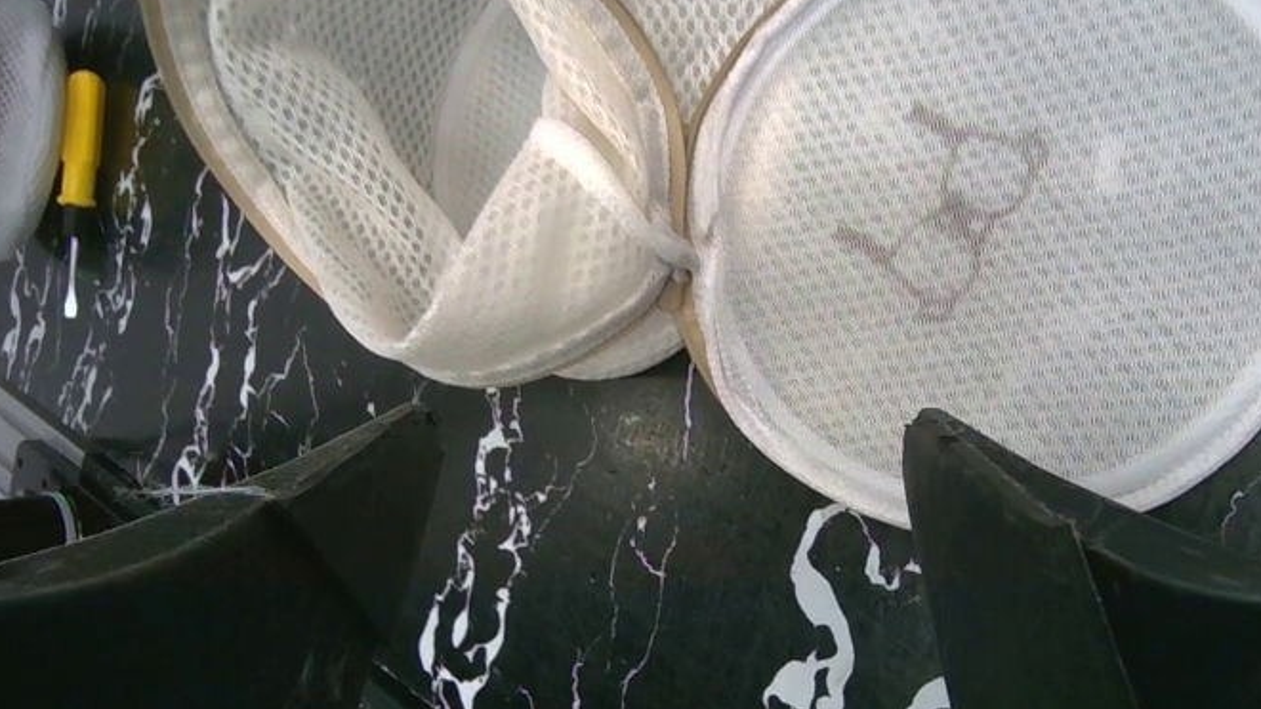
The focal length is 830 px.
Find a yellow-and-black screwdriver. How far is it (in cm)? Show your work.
Pixel: (86, 90)
Edges: (68, 317), (86, 72)
Span in pixels = sqrt((86 - 68)^2 + (317 - 72)^2) = 246 px
Actual span: about 14.8 cm
Depth = focal length * actual span / span in pixels = 830 * 14.8 / 246 = 49.9 cm
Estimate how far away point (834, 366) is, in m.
0.229
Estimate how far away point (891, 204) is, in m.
0.225
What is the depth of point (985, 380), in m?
0.213
